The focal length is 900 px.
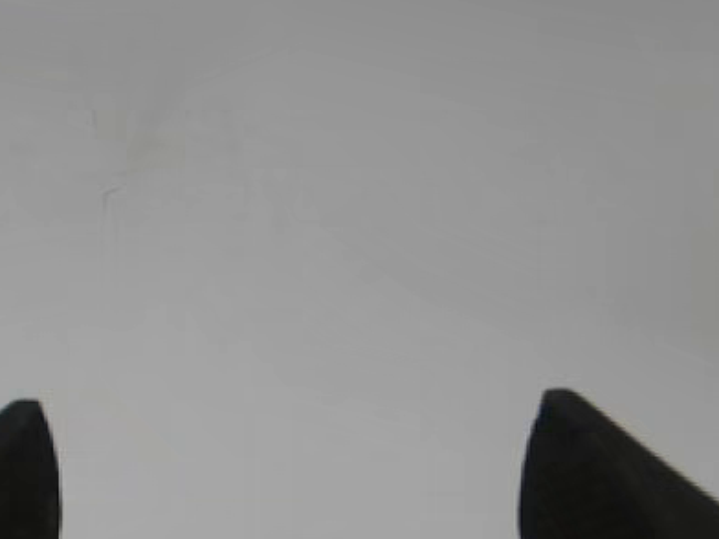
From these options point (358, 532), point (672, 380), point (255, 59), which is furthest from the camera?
point (255, 59)

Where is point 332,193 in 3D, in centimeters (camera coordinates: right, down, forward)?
(-1.3, -3.7, 43.3)

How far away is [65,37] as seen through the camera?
0.481 metres

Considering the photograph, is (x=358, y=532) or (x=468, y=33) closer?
(x=358, y=532)

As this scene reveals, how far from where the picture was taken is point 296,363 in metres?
0.371

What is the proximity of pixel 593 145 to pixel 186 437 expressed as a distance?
0.262 m

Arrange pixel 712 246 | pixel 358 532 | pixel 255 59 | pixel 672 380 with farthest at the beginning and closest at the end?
pixel 255 59, pixel 712 246, pixel 672 380, pixel 358 532

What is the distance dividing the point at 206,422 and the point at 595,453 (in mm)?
265

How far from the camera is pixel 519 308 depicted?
0.403 metres

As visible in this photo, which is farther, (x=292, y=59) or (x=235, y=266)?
(x=292, y=59)

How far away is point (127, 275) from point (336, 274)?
3.63 inches

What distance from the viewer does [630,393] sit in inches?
15.01

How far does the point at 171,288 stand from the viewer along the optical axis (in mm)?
387

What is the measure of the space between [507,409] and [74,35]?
11.97 inches

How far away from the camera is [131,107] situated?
45.3cm

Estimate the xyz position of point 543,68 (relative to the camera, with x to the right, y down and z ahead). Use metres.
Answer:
(0.102, -0.111, 0.509)

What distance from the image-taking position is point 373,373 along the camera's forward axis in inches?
14.68

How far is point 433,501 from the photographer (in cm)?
34.1

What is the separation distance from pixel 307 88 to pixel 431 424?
0.669 feet

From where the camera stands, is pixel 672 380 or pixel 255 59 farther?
pixel 255 59

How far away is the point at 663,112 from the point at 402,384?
0.759 ft

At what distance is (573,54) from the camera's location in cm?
51.9

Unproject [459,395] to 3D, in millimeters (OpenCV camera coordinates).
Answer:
(41, 52, 371)
